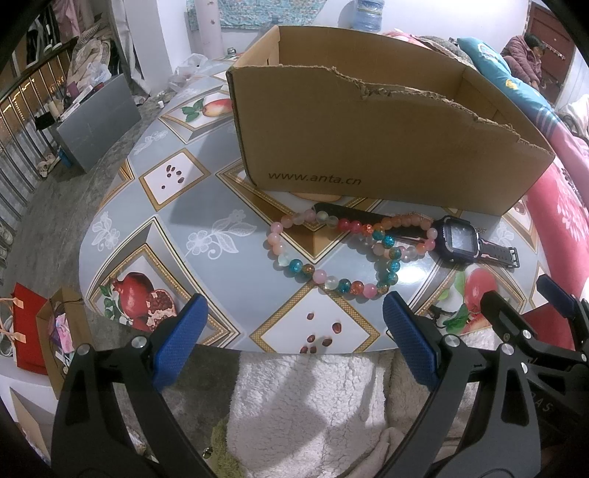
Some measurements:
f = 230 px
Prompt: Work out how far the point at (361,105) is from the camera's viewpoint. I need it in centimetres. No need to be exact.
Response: 12 cm

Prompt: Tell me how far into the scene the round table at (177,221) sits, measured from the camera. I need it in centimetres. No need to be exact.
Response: 18 cm

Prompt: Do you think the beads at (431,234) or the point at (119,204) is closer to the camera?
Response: the beads at (431,234)

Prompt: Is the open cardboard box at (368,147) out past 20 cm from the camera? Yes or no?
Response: no

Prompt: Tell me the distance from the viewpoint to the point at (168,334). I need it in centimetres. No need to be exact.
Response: 7 cm

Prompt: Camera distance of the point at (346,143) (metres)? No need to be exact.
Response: 0.14 m

